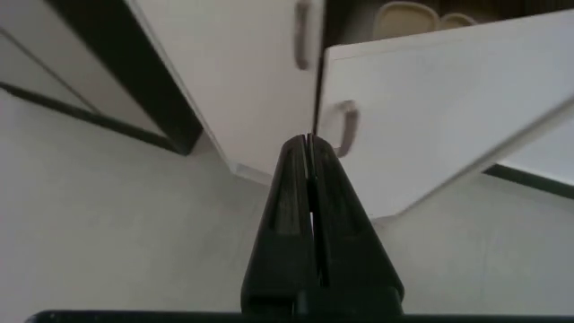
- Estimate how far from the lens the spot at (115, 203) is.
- 1.103 metres
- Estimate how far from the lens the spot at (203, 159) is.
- 1.123 metres
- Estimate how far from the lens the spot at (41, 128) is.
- 1.244 metres
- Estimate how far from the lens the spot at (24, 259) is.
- 1.065 metres
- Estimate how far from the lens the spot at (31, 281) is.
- 1.035 metres
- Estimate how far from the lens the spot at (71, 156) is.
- 1.192 metres
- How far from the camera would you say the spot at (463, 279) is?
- 0.890 metres
